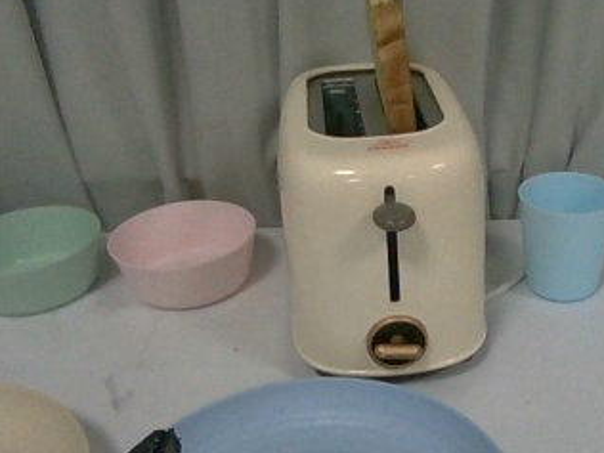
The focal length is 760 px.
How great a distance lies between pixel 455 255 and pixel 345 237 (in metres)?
0.071

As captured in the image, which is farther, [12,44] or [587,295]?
[12,44]

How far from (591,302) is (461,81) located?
0.204 meters

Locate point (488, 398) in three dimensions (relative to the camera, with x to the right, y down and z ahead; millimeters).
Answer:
(123, 114, 487)

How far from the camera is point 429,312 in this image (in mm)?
477

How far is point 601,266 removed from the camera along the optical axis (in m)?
0.569

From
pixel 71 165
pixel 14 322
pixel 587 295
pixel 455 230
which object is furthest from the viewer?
pixel 71 165

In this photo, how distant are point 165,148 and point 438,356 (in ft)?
1.022

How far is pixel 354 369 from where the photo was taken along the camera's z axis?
1.634 ft

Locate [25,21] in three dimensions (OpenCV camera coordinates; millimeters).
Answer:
(-216, -161, 639)

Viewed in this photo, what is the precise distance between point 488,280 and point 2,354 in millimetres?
378

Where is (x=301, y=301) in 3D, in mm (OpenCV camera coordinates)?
(0, 49, 499)

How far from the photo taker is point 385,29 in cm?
48.0

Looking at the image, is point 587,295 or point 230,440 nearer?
point 230,440

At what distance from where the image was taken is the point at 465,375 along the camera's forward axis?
51.2 cm

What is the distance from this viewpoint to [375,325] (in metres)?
0.478

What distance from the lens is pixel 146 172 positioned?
27.65 inches

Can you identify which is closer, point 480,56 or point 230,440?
point 230,440

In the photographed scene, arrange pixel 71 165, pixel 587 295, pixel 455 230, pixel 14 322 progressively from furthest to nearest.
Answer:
pixel 71 165
pixel 14 322
pixel 587 295
pixel 455 230

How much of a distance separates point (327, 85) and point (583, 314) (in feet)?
0.860

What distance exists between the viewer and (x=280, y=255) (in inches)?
27.02

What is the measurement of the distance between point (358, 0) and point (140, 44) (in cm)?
17.4

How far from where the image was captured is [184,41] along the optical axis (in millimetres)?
616
